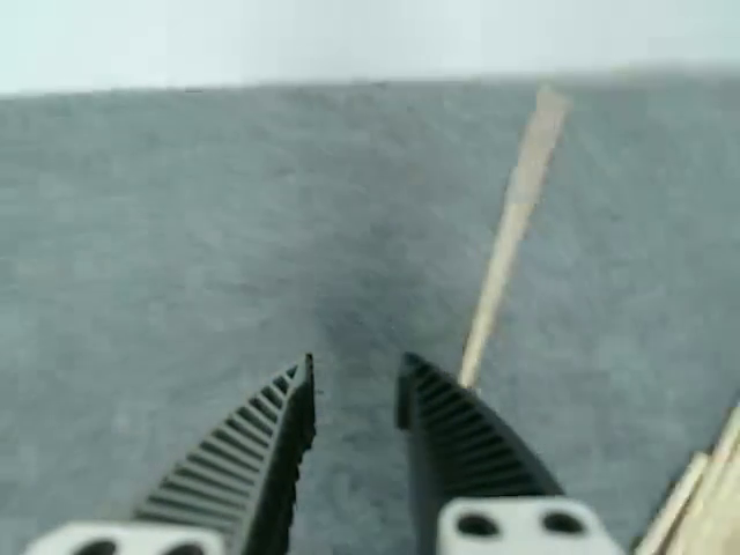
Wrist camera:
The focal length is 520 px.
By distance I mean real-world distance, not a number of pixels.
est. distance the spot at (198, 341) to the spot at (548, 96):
0.184 meters
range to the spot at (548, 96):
0.237 meters
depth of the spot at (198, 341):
0.193 meters
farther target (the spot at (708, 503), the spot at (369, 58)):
the spot at (369, 58)
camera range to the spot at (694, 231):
0.224 meters
